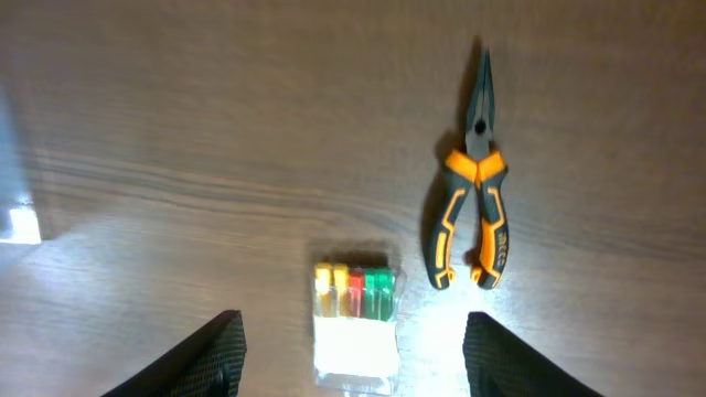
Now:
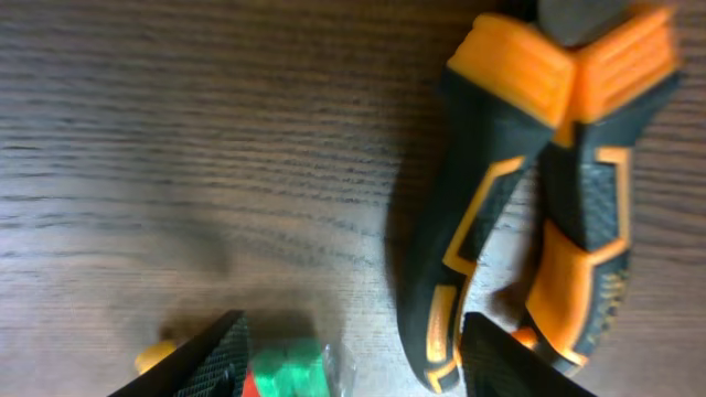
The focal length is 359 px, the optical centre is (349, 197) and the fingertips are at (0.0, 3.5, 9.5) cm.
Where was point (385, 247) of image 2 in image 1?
[420, 226]
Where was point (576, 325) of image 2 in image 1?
[492, 257]
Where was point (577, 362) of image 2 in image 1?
[495, 275]
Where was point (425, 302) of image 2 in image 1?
[435, 240]
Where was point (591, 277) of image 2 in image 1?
[494, 234]
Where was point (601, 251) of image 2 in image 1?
[495, 224]
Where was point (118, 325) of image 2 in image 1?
[308, 254]
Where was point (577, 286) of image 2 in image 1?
[490, 239]
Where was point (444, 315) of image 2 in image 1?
[442, 246]
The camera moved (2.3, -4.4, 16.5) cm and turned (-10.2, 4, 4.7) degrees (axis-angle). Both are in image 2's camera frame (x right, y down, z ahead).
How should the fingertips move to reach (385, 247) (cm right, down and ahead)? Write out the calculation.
In image 1: (420, 226)
Lens distortion: small
With the camera's turn undone = (420, 226) rotated by (10.2, -4, -4.7) degrees = (394, 157)
Parallax in y = 157 - 247 = -90 px
Pixels from centre = 157 - 197 = -40 px
Depth = (focal length * move down - pixels from centre * move ahead) / parallax = (359 * (-4.4) - (-40) * 16.5) / (-90) = (-1579.6 - (-660)) / (-90) = -919.6 / (-90) = 10.2 cm
Right of the camera = (x - centre x) * depth / focal length = (385 - 349) * 10.2 / 359 = 1.0 cm
Down from the camera = (y - centre y) * depth / focal length = (247 - 197) * 10.2 / 359 = 1.4 cm
Offset = (right, down, depth) - fingertips = (1.0, 1.4, 10.2) - (0.0, 3.5, 9.5) = (1.0, -2.1, 0.7) cm
Between the fingers? no
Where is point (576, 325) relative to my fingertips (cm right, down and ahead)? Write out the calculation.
In image 1: (492, 257)
Lens distortion: small
With the camera's turn undone = (492, 257) rotated by (10.2, -4, -4.7) degrees = (464, 181)
Parallax in y = 181 - 325 = -144 px
Pixels from centre = 181 - 197 = -16 px
Depth = (focal length * move down - pixels from centre * move ahead) / parallax = (359 * (-4.4) - (-16) * 16.5) / (-144) = (-1579.6 - (-264)) / (-144) = -1315.6 / (-144) = 9.1 cm
Right of the camera = (x - centre x) * depth / focal length = (576 - 349) * 9.1 / 359 = 5.8 cm
Down from the camera = (y - centre y) * depth / focal length = (325 - 197) * 9.1 / 359 = 3.2 cm
Offset = (right, down, depth) - fingertips = (5.8, 3.2, 9.1) - (0.0, 3.5, 9.5) = (5.8, -0.3, -0.4) cm
Between the fingers? no
